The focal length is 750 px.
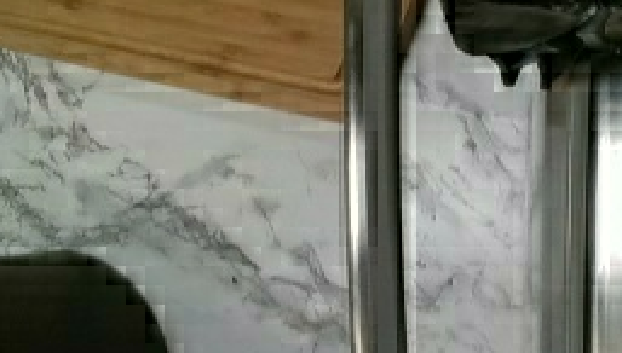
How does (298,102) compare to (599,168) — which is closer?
(599,168)

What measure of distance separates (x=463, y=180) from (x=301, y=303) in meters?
0.12

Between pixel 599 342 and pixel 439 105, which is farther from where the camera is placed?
pixel 439 105

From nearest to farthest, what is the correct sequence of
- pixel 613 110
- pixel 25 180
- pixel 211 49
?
pixel 613 110, pixel 211 49, pixel 25 180

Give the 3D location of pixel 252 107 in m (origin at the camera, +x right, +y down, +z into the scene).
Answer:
(-0.035, -0.042, 0.462)

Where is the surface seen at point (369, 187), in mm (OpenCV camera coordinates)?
(14, 3, 186)

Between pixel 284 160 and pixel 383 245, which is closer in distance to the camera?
pixel 383 245

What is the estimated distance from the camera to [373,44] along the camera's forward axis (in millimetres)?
183

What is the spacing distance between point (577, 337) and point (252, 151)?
0.991 feet

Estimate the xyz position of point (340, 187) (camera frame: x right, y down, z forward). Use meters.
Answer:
(0.017, 0.006, 0.439)

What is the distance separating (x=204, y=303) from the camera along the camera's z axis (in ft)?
1.57

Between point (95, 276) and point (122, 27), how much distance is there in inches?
6.16

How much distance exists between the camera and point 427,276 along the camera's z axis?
16.34 inches

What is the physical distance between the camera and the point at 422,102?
16.41 inches

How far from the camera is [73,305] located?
452mm

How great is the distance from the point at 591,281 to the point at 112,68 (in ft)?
1.22

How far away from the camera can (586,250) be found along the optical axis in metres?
0.18

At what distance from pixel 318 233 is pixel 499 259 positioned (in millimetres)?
110

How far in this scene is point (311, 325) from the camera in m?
0.45

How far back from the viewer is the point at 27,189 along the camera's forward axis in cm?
53.5

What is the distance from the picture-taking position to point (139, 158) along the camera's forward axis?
498 mm

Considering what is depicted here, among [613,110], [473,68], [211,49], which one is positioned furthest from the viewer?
[211,49]

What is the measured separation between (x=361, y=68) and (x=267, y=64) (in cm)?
25.7
